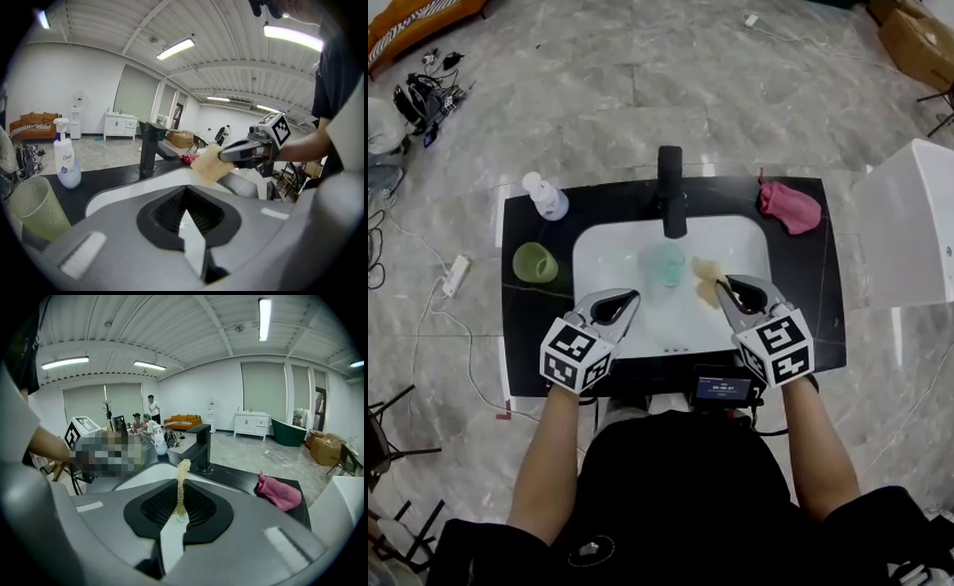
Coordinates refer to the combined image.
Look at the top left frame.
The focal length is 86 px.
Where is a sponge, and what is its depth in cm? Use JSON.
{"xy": [210, 164], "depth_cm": 20.7}
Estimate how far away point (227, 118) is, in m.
4.233
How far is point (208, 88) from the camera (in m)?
3.520
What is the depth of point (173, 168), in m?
0.376
